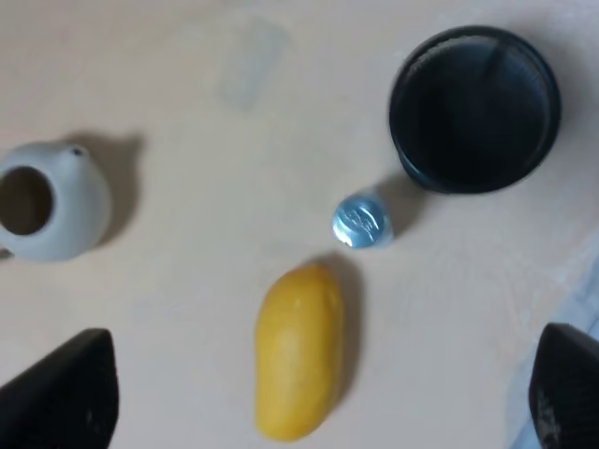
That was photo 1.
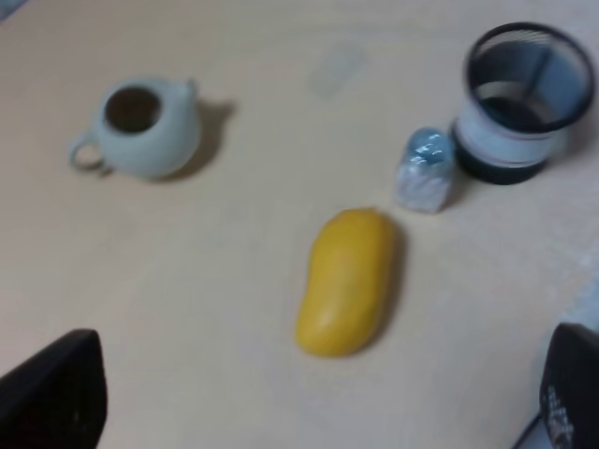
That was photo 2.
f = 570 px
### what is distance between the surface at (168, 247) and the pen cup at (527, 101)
30.5 cm.

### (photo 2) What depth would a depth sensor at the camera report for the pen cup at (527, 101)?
44.2 cm.

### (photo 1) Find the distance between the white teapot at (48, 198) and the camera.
40.7 cm.

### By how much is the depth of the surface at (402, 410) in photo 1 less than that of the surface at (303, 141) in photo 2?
7.5 cm.

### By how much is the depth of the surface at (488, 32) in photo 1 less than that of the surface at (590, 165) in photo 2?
12.7 cm.

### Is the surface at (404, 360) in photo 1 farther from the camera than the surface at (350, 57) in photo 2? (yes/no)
No.

